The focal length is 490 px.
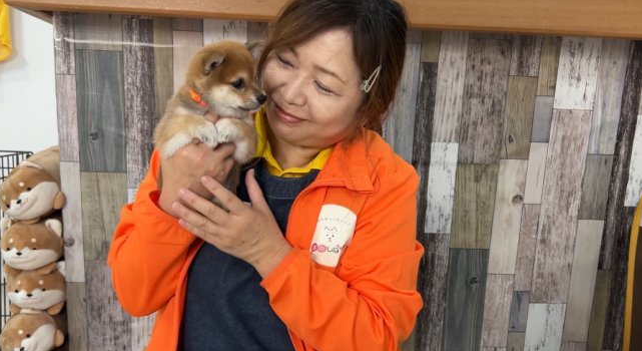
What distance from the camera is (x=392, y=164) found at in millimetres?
1047

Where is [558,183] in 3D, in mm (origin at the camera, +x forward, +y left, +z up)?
(1507, -732, -23)

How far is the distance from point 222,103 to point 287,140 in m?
0.19

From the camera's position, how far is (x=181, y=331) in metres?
1.04

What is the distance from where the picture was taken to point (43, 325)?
1.43m

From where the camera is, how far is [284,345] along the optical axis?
3.34ft

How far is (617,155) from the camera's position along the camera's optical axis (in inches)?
59.2

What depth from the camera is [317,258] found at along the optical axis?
3.24 ft

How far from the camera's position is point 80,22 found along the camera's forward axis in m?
1.35

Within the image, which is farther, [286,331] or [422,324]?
[422,324]

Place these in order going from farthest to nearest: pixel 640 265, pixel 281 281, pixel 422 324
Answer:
pixel 422 324, pixel 640 265, pixel 281 281

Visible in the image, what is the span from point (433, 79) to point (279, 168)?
599 millimetres

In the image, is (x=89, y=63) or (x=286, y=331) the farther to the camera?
(x=89, y=63)

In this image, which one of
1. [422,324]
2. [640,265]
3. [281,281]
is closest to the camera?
[281,281]

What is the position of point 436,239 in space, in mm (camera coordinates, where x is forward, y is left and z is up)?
(1523, -358, -198)

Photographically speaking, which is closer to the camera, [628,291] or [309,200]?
[309,200]

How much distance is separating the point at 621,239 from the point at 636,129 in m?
0.35

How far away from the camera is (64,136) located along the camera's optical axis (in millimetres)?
1397

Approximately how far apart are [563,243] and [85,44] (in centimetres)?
153

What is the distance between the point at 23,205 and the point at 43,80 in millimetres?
1791

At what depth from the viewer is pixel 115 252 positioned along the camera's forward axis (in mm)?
1021

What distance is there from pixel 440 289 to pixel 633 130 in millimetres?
763

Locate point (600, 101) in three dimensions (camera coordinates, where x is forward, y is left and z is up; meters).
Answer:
(1.47, -0.84, 0.22)
